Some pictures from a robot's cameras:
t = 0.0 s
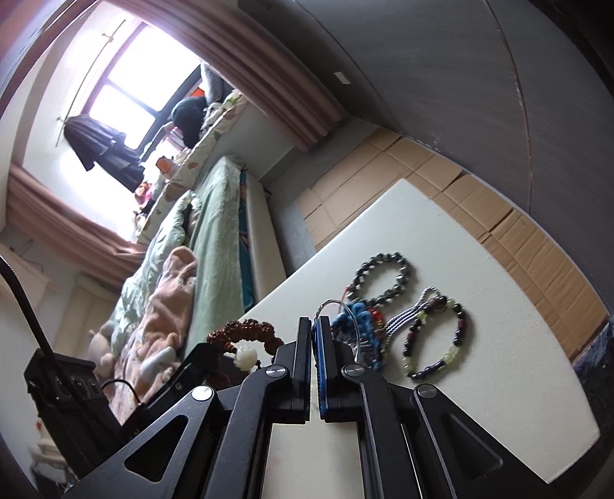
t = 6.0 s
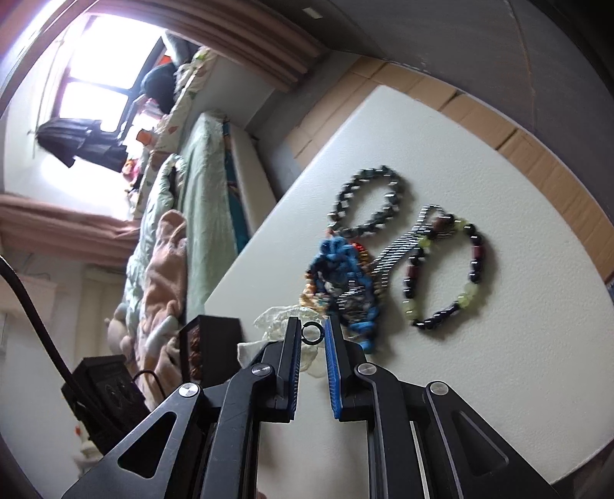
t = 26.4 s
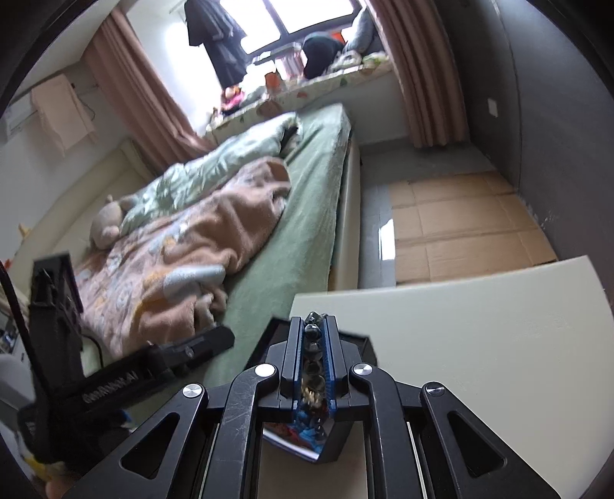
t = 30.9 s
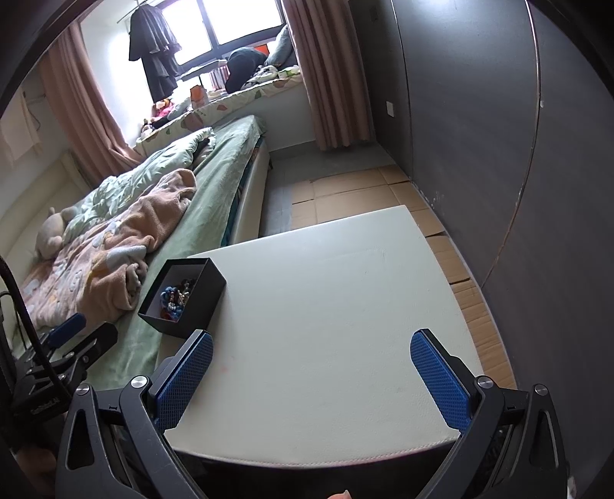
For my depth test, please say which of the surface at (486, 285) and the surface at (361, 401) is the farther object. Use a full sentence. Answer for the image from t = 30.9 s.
Of the surface at (486, 285) and the surface at (361, 401), the camera is farther from the surface at (486, 285).
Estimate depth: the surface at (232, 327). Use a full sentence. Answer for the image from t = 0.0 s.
The picture puts the surface at (232, 327) at a depth of 166 mm.
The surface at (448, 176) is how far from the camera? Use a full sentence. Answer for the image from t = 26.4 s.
From the lens, the surface at (448, 176) is about 1071 mm away.
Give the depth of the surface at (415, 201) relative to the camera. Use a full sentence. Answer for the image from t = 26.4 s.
The surface at (415, 201) lies at roughly 1044 mm from the camera.
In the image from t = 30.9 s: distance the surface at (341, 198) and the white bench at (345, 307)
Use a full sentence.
The distance separating the surface at (341, 198) and the white bench at (345, 307) is roughly 1016 mm.
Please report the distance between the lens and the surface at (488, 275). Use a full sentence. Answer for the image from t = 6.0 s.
The estimated depth of the surface at (488, 275) from the camera is 111 mm.
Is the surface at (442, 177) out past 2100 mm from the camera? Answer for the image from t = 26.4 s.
no
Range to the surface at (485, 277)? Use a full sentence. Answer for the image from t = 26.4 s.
The surface at (485, 277) appears at a camera distance of 225 mm.
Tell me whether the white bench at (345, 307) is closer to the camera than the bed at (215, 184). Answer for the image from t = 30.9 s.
yes
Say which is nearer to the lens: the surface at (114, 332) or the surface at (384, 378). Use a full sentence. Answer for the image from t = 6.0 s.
Looking at the surface at (114, 332) and the surface at (384, 378), what sits nearer the lens is the surface at (384, 378).
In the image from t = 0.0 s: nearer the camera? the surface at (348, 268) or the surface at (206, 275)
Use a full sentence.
The surface at (348, 268) and the surface at (206, 275) differ in depth, and the closer of them is the surface at (348, 268).
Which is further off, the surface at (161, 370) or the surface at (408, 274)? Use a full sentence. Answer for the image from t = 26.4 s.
Of the surface at (161, 370) and the surface at (408, 274), the more distant from the viewpoint is the surface at (408, 274).
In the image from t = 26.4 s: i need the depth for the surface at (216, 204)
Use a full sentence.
Seen from the camera, the surface at (216, 204) lies at a depth of 468 mm.
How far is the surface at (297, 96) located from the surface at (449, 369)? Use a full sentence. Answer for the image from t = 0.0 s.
distance from the surface at (297, 96) to the surface at (449, 369) is roughly 1585 mm
